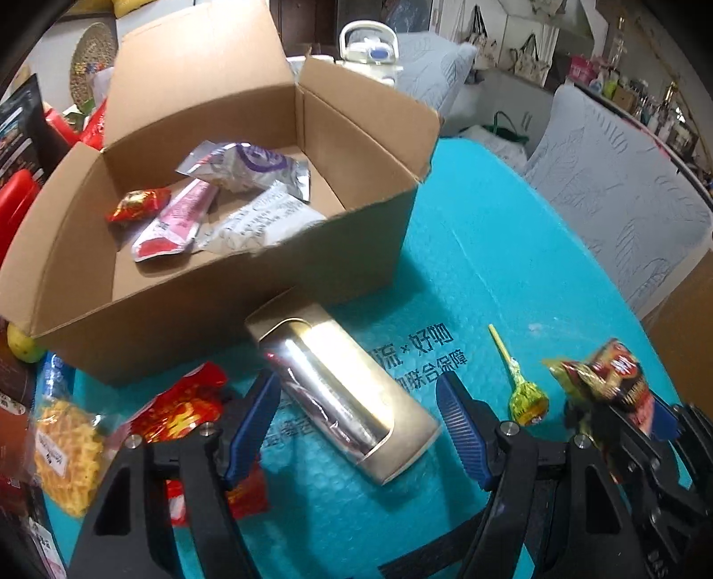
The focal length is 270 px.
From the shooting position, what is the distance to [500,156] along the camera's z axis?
1.281 meters

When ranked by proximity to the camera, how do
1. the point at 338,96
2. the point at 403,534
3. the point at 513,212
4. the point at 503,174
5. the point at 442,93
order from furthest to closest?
the point at 442,93
the point at 503,174
the point at 513,212
the point at 338,96
the point at 403,534

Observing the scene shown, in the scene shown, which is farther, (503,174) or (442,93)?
(442,93)

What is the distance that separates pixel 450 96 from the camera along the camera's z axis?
1.302 feet

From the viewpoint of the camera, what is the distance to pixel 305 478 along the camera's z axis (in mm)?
124

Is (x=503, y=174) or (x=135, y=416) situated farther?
(x=503, y=174)

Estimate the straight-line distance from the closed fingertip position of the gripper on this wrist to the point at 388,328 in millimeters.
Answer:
56

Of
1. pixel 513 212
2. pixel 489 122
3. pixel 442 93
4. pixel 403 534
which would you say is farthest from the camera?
pixel 489 122

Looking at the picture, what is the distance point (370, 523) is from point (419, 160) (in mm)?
190

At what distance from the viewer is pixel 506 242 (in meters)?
0.228

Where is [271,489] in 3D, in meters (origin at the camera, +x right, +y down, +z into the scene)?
(-0.045, 0.102, 0.118)

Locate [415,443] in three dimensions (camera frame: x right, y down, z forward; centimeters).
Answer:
(2.5, 5.7, 9.8)

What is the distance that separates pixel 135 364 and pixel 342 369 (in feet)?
0.448

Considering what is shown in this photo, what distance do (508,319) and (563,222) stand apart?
0.180 meters

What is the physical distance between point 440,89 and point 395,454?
1.878ft

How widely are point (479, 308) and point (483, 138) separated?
1.576 m

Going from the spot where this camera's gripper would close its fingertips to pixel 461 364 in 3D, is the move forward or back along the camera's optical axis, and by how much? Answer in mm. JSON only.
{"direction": "forward", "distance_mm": 35}

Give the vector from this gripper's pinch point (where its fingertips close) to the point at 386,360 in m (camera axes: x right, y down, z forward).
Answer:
(0.020, 0.001, 0.034)

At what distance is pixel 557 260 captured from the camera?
0.218m

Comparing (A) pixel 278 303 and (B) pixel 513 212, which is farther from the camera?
(B) pixel 513 212

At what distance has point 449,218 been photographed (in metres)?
0.241

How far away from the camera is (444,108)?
42.2 cm

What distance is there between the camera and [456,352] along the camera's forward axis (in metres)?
0.170

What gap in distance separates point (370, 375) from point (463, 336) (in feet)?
0.308

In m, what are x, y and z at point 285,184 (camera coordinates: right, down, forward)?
(-0.060, -0.102, 0.217)

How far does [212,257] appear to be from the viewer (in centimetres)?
20.0

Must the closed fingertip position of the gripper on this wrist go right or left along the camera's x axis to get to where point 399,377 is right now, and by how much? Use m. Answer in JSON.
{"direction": "right", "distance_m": 0.027}
